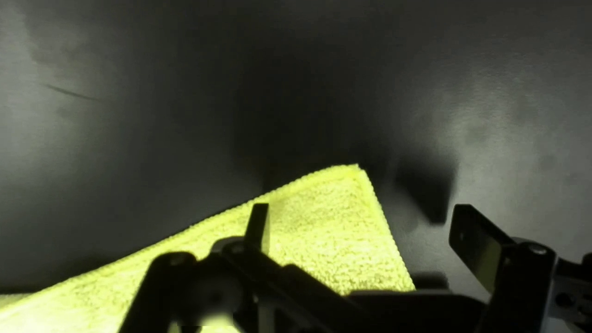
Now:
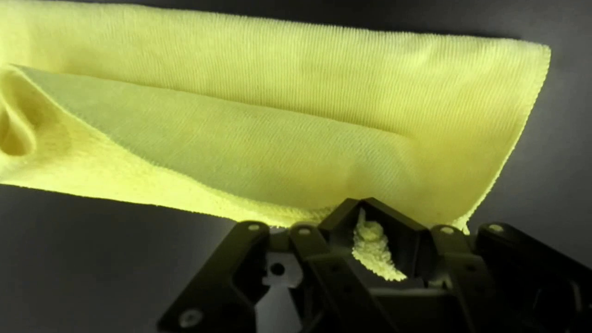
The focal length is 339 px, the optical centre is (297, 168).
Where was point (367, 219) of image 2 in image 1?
moved
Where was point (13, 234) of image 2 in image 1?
out of view
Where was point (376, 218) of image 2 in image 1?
on the gripper
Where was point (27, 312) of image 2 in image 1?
out of view
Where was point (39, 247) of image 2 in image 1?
out of view
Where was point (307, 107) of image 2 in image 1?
out of view
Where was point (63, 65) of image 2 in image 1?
out of view
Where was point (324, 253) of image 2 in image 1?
on the gripper
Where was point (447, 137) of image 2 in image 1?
out of view
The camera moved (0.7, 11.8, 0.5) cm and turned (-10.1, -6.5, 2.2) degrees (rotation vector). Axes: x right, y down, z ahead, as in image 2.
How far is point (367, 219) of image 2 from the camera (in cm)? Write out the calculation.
Same point in image 1: it moved, so can't triangulate
Depth ≈ 16.3 cm
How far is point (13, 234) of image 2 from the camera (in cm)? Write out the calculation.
Same point in image 1: out of view, so can't triangulate
Depth ≈ 27.3 cm
